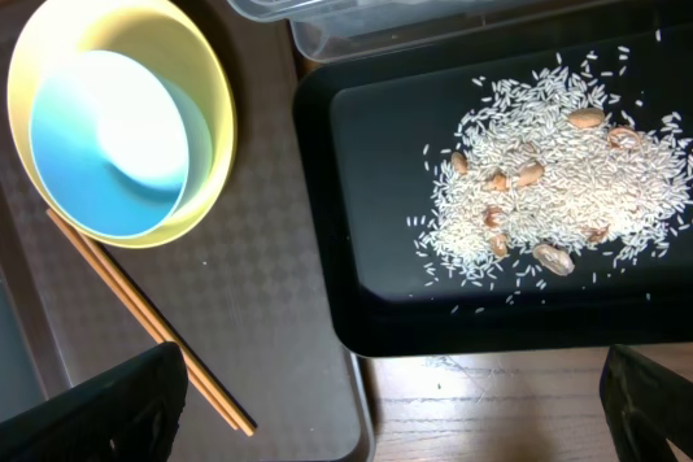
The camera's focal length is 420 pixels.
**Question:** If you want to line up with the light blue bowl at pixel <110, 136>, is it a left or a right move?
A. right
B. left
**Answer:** B

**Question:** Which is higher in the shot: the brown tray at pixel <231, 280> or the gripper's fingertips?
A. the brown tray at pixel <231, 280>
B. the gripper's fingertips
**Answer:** A

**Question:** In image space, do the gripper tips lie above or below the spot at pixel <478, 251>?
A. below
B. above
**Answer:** A

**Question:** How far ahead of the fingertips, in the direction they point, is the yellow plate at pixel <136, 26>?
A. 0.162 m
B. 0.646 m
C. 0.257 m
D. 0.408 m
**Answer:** C

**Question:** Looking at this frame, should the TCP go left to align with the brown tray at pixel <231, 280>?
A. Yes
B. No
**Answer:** A

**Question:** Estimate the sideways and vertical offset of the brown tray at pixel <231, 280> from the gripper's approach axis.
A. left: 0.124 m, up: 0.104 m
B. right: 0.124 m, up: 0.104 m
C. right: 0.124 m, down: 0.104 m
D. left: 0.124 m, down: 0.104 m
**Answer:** D

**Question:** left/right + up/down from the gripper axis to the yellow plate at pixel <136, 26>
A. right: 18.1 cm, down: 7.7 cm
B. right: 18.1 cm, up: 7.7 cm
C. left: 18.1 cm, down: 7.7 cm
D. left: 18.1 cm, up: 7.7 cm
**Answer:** D

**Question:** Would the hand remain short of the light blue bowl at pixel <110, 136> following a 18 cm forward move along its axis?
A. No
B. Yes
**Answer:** B

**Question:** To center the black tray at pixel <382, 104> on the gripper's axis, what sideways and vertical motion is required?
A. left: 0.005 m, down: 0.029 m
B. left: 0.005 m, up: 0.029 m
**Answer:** B

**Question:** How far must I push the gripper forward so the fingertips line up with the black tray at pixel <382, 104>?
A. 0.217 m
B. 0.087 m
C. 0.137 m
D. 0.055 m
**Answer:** A

